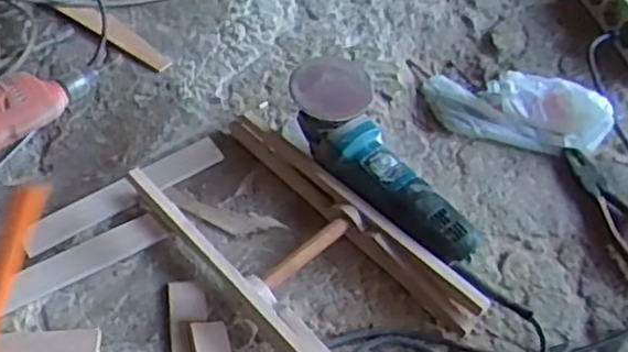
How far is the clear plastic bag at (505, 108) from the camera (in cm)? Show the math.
Edges: (421, 93), (613, 126)
Physical span ≈ 24.4 cm
Apparent span = √((613 − 421)² + (126 − 93)²) = 195 px
Focal length ≈ 720 px
Depth = focal length × physical span ÷ apparent span = 720 × 24.4 ÷ 195 = 90.1 cm
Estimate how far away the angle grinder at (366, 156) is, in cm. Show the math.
Edges: (306, 61), (447, 263)
Physical span ≈ 27.1 cm
Apparent span = √((447 − 306)² + (263 − 61)²) = 246 px
Depth = focal length × physical span ÷ apparent span = 720 × 27.1 ÷ 246 = 79.3 cm
